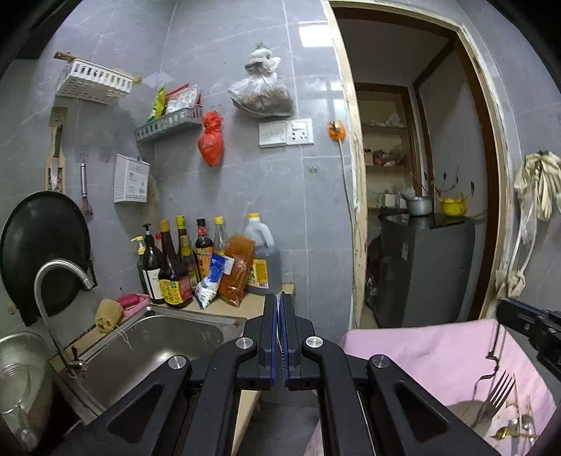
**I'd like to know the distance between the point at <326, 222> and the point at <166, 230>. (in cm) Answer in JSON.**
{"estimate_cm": 49.1}

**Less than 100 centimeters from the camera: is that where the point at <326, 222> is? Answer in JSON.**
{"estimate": true}

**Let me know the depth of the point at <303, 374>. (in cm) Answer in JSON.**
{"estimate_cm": 6.3}

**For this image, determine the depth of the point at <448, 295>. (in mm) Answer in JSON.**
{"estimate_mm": 990}

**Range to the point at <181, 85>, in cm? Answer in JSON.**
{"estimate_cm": 64.0}

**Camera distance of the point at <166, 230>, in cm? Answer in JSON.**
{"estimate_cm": 57.1}

